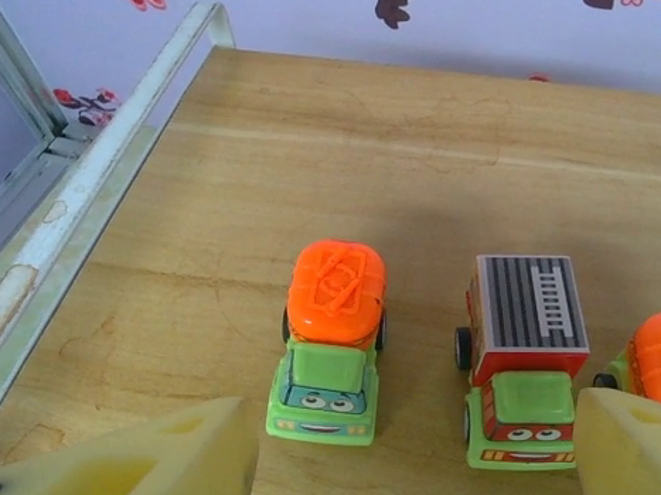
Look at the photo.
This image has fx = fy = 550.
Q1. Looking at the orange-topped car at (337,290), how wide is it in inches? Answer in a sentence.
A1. It measures about 1.0 inches.

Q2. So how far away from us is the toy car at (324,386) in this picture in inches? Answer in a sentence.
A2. It's roughly 5.5 inches from the lens.

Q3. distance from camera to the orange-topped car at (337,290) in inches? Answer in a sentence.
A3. I'd say 5.8 inches.

